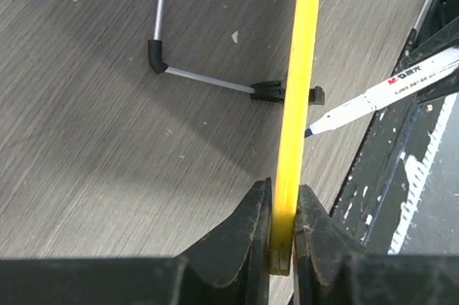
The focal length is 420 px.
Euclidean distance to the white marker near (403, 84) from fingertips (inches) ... 3
